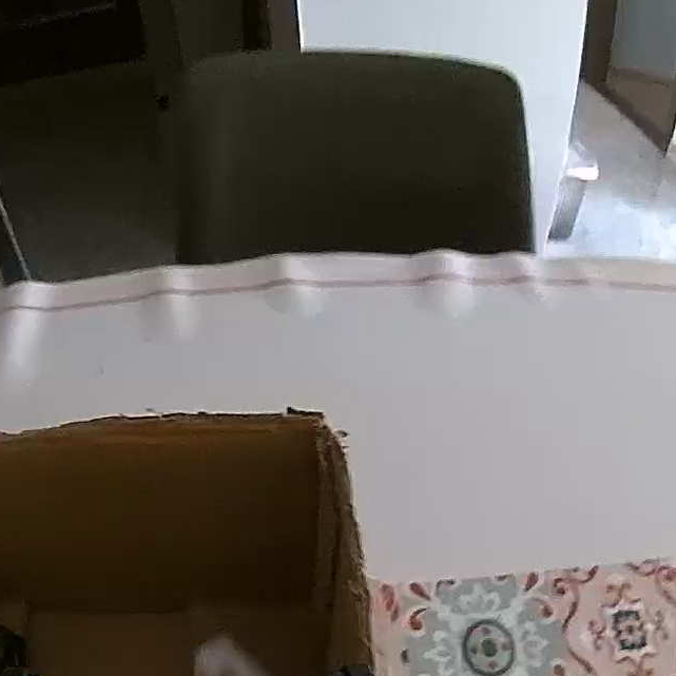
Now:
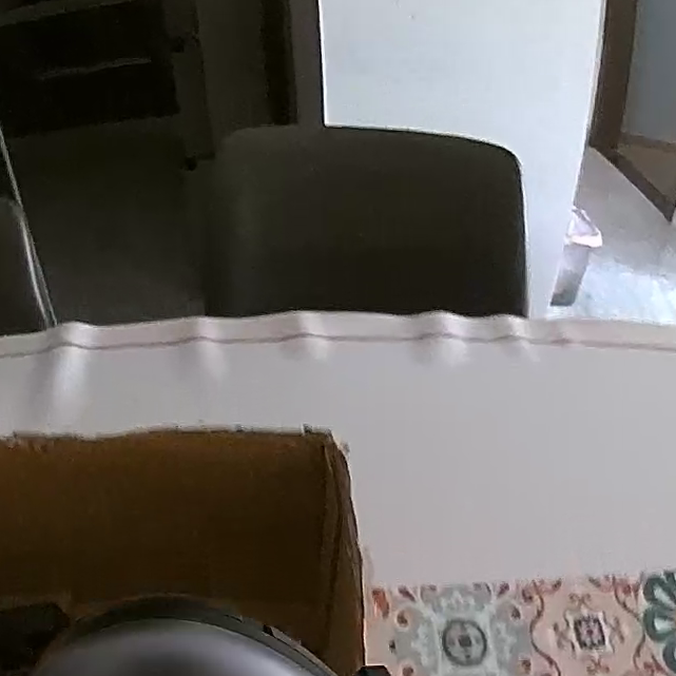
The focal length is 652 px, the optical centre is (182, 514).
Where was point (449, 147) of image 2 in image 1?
[441, 69]
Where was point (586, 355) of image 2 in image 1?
[605, 299]
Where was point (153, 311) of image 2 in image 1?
[123, 261]
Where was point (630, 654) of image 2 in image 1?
[674, 653]
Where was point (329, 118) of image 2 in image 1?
[305, 45]
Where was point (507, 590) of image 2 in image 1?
[536, 581]
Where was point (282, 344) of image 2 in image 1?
[263, 292]
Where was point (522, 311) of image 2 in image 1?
[530, 247]
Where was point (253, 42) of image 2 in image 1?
out of view
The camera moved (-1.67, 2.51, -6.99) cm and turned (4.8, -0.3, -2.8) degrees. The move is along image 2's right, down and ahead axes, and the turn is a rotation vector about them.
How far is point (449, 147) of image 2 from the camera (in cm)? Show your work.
In image 1: (441, 69)
Lens distortion: too large to triangulate
Estimated depth ≈ 61.0 cm
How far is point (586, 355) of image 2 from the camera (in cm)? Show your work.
In image 1: (605, 299)
Lens distortion: too large to triangulate
Estimated depth ≈ 52.2 cm
